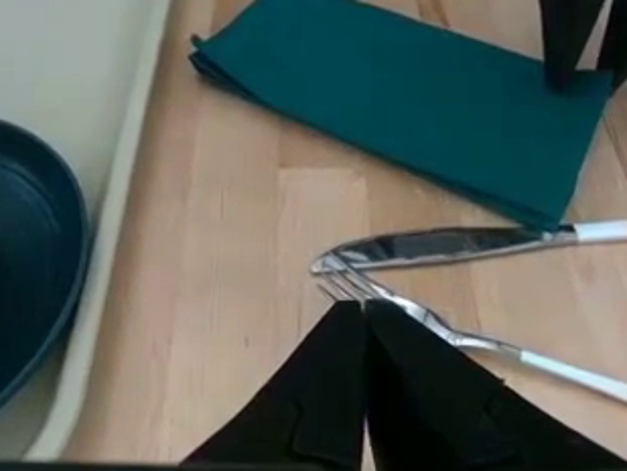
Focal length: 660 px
From the camera, how far is the spot at (x=575, y=163)? Tell me briefly.
=> Depth: 36.2 cm.
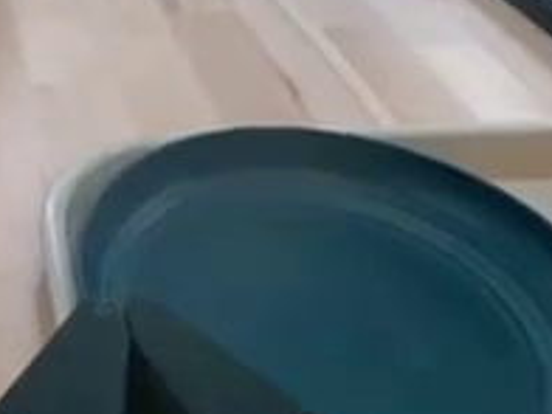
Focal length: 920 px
From the camera, how far is the spot at (x=404, y=347)? Tell me briefly.
=> Depth: 35.8 cm.
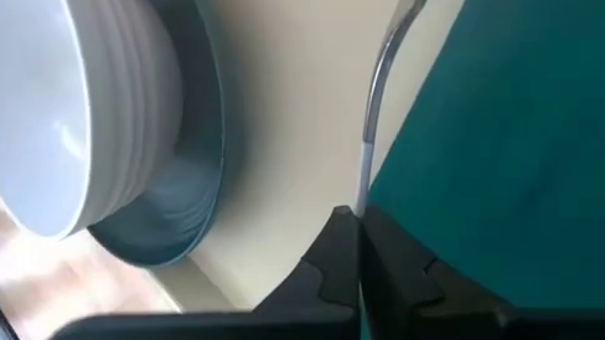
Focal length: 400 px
From the camera, how far is the spot at (x=285, y=0)? Tell me briefly.
=> Depth: 19.0 cm.
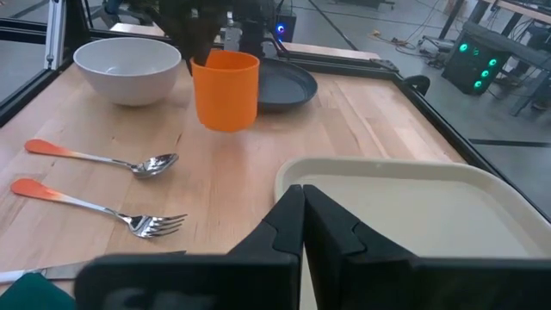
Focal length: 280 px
From the camera, how far is the spot at (x=164, y=204)? Tell me briefly.
=> Depth: 31.9 cm.
